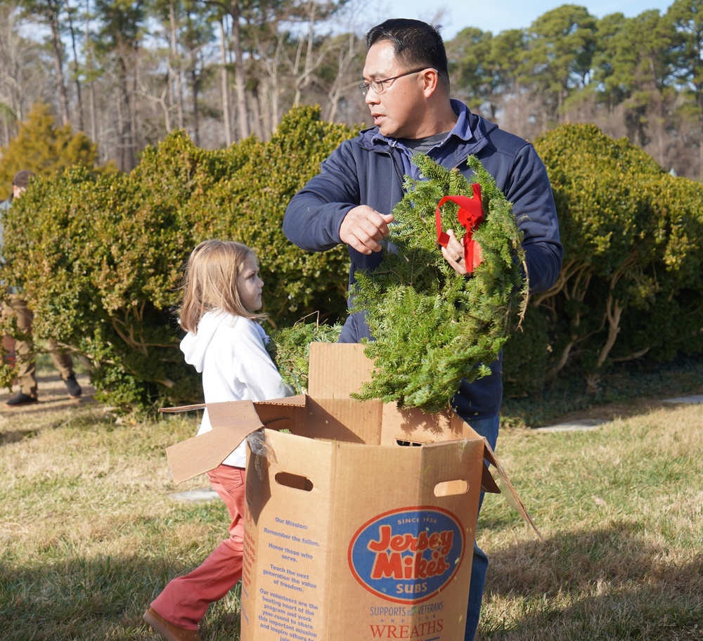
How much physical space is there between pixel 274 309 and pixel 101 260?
1315mm

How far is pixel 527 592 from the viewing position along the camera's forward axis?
305 cm

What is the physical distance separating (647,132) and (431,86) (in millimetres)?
43509

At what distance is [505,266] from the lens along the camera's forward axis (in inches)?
63.6

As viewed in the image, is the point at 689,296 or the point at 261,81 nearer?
the point at 689,296

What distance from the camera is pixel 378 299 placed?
6.31ft

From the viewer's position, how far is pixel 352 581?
1.54m

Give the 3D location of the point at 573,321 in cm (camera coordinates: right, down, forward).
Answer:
(220, 1, 698)

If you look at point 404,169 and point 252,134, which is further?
point 252,134

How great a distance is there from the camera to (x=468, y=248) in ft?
5.45

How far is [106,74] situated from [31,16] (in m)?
3.50

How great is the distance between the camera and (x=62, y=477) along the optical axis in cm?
468

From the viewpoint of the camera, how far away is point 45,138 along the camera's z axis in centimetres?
2069

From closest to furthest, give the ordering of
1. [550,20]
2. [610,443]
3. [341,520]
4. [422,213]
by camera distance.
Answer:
[341,520] < [422,213] < [610,443] < [550,20]

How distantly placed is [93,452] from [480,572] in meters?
3.85

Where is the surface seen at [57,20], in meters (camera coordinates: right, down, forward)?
(-11.70, -11.92, 28.08)

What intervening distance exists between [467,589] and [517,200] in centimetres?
107

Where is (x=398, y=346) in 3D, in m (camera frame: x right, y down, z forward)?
(0.12, 0.07, 1.74)

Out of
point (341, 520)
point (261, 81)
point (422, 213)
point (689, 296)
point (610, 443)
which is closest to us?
point (341, 520)

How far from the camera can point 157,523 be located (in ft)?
12.7

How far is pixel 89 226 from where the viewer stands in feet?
17.4

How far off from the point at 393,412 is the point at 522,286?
21.2 inches

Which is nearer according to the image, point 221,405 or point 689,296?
point 221,405
